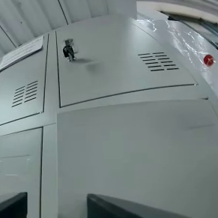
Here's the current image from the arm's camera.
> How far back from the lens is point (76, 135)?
15.1 cm
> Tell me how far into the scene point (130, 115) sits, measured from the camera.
17.3 cm
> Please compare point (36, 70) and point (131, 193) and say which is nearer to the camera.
point (131, 193)
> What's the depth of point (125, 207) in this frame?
6.1 cm
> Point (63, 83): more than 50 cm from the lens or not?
no
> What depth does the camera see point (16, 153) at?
12.8 cm
